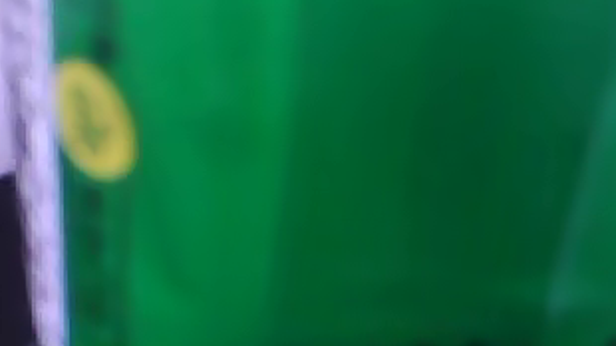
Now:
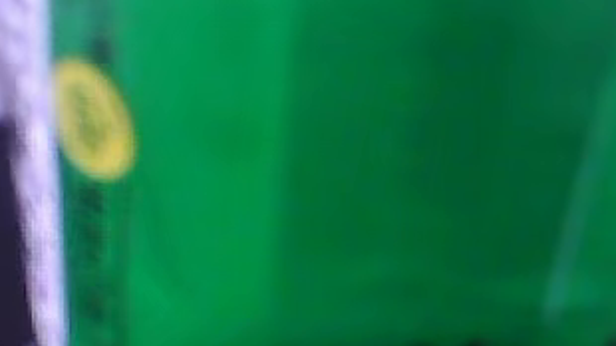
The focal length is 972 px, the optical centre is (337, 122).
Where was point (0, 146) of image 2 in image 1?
hidden
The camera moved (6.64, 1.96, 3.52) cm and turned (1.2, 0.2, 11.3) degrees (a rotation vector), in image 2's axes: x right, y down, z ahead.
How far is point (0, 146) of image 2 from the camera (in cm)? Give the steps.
Match in image 1: hidden, so can't triangulate
Depth by eye ≈ 38.8 cm
